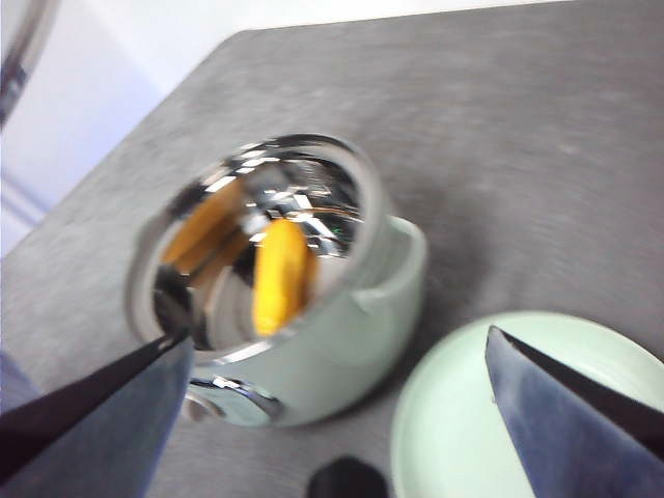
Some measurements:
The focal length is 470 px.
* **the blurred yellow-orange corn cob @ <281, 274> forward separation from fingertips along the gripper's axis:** 26.0 cm
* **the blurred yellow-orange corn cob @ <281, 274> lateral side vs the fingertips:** left
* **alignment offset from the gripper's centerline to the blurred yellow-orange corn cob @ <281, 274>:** left by 5.1 cm, down by 9.8 cm
